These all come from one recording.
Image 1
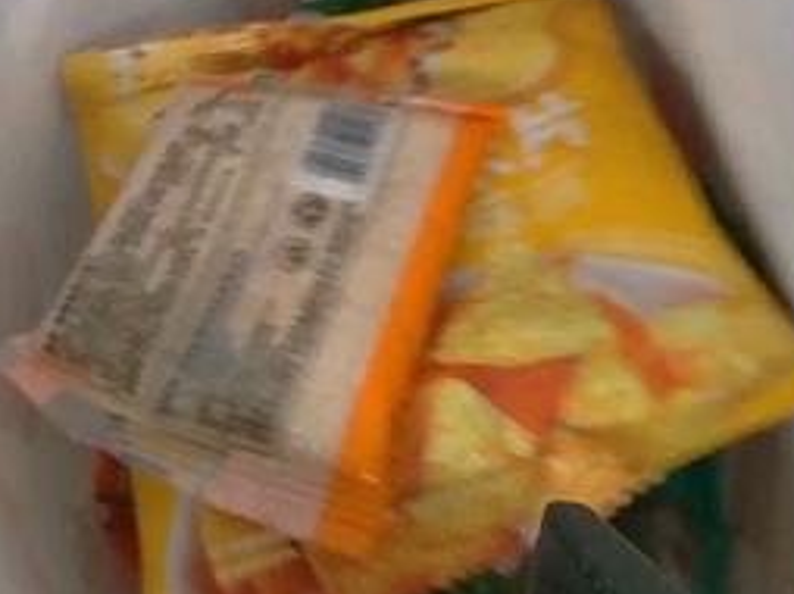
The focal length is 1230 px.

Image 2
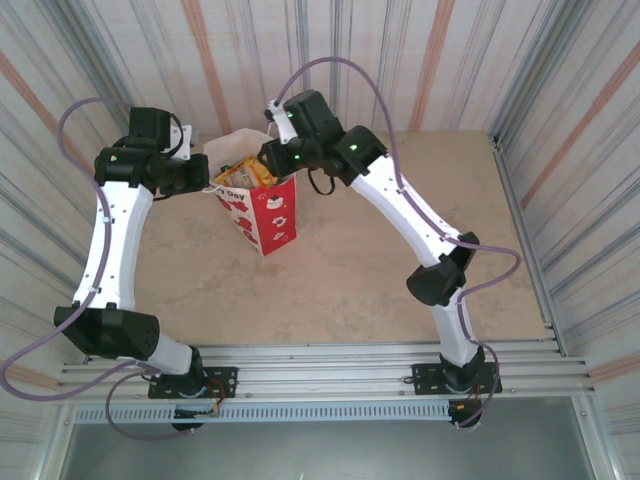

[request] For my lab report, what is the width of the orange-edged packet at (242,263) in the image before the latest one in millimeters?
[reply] I'd say 70 mm.
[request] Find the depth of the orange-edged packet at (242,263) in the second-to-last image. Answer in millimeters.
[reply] Its depth is about 249 mm.
